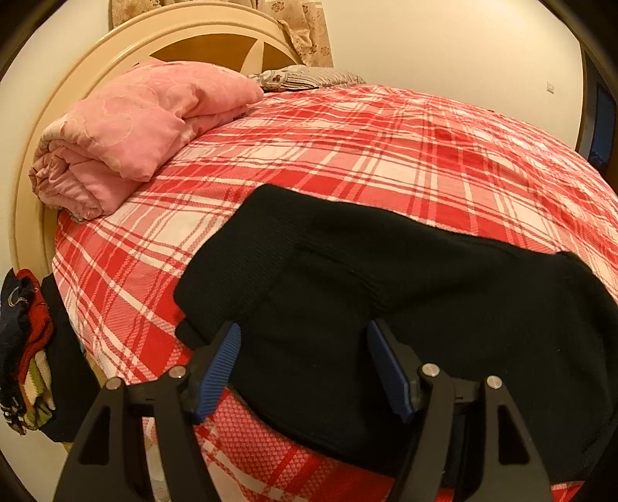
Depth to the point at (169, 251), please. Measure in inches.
I'd estimate 7.4in.
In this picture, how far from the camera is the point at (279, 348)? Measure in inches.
The depth is 4.4in.
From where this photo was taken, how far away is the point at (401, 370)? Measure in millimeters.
Estimated at 73mm.
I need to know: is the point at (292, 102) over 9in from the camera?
yes
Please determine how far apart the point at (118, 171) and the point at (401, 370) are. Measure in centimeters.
Around 37.5cm.
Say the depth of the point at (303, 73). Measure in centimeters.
Roughly 82.3cm from the viewpoint.
